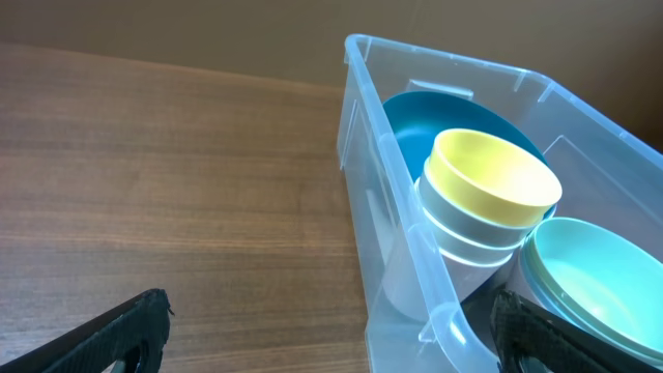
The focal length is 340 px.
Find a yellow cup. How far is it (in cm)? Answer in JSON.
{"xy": [491, 177], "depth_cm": 22.6}
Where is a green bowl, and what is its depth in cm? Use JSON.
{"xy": [595, 270], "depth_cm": 29.1}
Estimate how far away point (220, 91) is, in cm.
50.6
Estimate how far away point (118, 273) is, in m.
0.252
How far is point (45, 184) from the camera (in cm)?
30.2
